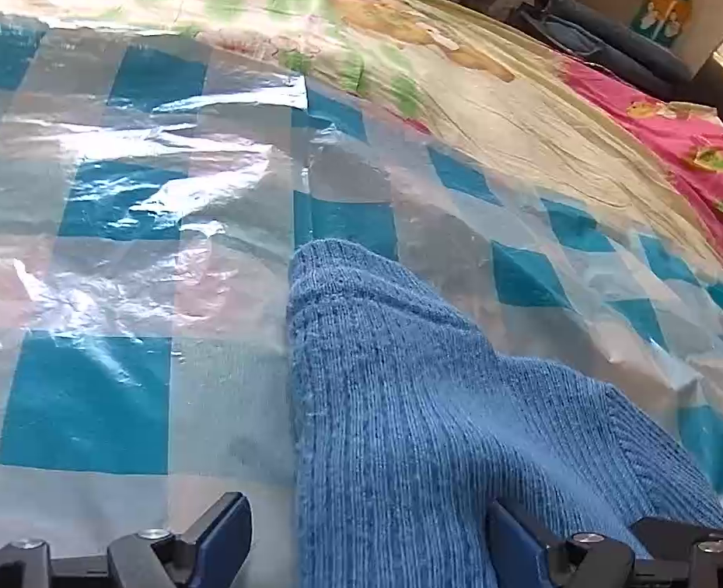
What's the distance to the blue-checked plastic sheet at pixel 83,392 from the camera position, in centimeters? 17.4 centimeters
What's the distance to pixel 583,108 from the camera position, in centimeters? 77.1 centimeters
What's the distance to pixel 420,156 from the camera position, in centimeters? 39.3 centimeters
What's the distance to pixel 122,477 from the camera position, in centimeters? 15.7 centimeters
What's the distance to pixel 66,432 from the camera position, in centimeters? 16.2 centimeters
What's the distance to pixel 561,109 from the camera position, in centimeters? 70.5 centimeters
